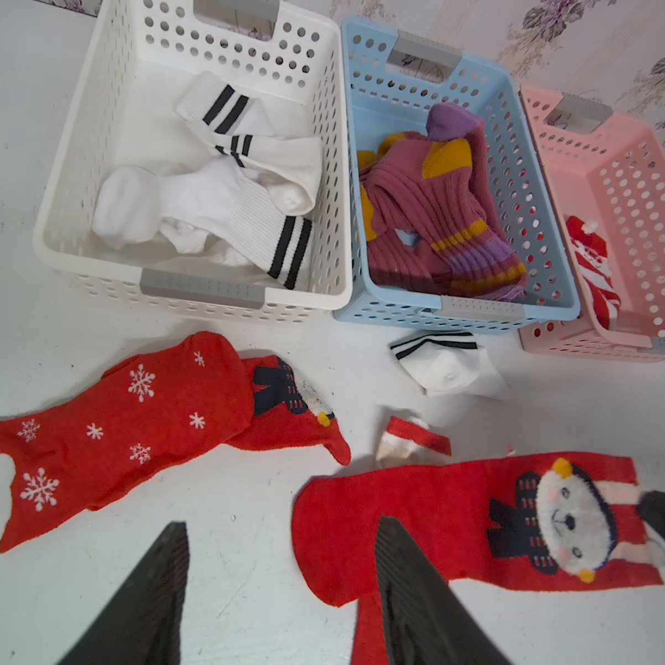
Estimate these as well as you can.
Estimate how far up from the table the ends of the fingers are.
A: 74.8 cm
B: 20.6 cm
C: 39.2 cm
B
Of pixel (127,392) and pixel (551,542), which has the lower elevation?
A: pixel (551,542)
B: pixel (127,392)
B
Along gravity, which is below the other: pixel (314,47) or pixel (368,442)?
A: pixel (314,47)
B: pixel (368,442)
B
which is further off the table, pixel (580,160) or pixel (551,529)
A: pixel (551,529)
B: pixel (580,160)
A
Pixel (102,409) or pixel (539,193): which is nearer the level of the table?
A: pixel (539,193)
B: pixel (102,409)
B
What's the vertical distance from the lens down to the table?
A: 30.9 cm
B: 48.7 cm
A
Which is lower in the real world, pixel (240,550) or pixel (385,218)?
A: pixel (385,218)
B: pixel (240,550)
B
